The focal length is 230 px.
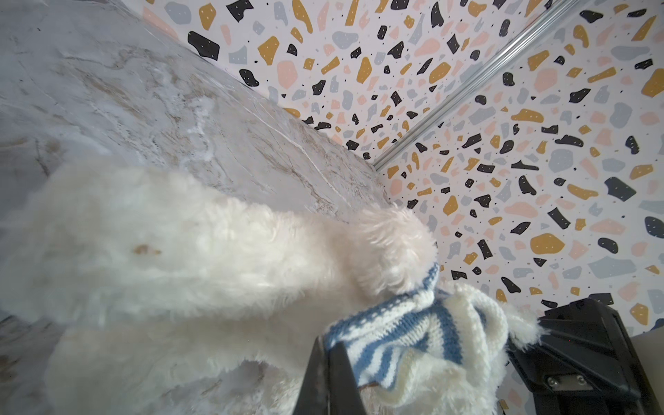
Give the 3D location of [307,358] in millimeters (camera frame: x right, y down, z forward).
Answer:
(-11, 70, 125)

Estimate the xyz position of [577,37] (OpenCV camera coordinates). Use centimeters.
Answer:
(68.1, -46.2, 64.0)

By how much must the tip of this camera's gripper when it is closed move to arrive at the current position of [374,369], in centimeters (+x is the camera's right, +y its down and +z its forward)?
(2.1, 1.2, 1.0)

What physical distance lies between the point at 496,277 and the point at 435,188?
30.9 cm

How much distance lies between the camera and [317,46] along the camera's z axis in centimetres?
53.5

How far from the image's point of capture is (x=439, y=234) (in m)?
0.783

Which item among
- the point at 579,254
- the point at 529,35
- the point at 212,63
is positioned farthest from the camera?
the point at 529,35

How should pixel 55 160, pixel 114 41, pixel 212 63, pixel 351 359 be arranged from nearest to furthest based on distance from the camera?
pixel 351 359 → pixel 55 160 → pixel 114 41 → pixel 212 63

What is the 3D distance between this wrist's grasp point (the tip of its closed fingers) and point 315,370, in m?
0.021

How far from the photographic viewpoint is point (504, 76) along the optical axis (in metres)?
0.728

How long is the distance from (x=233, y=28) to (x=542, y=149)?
83.2 centimetres

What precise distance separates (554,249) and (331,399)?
814 millimetres

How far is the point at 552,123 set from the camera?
65.2 cm

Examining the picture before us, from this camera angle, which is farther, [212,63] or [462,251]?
[462,251]

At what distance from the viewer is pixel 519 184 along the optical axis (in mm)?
677

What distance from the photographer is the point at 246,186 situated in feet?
1.163

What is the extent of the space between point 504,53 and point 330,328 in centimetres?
94.8

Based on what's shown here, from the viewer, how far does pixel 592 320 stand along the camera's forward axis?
197 mm

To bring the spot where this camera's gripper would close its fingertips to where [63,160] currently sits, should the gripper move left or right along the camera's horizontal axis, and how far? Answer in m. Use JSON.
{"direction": "left", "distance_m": 0.235}

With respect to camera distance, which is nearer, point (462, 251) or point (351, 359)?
point (351, 359)

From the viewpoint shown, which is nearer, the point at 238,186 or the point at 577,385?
the point at 577,385

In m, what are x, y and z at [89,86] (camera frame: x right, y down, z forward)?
(-0.265, -0.137, 0.259)

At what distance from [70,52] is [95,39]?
0.164 ft

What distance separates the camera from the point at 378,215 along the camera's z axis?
127 millimetres

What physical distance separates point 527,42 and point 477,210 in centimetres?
47.3

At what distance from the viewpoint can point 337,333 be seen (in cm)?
8.7

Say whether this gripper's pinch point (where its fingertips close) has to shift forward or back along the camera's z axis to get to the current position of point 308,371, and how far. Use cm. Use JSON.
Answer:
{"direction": "back", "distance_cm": 2.0}
